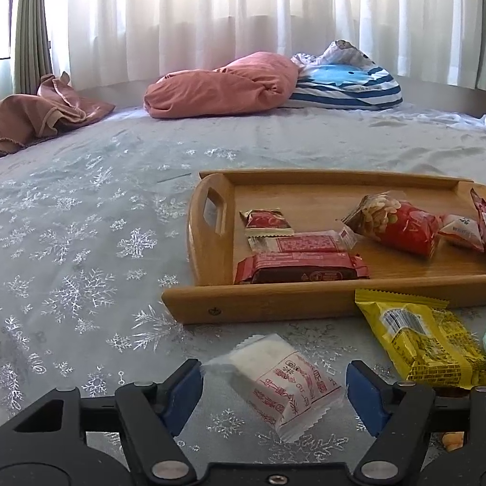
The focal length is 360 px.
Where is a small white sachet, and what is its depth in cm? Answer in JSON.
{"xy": [291, 394], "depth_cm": 13.4}
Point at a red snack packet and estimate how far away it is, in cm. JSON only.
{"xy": [384, 217], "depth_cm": 27.7}
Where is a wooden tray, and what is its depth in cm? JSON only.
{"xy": [315, 200], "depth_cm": 37.6}
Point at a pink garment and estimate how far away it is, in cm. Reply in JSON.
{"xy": [259, 81], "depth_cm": 96.9}
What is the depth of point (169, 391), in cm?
10.2
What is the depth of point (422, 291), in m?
0.221
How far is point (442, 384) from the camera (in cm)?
16.1
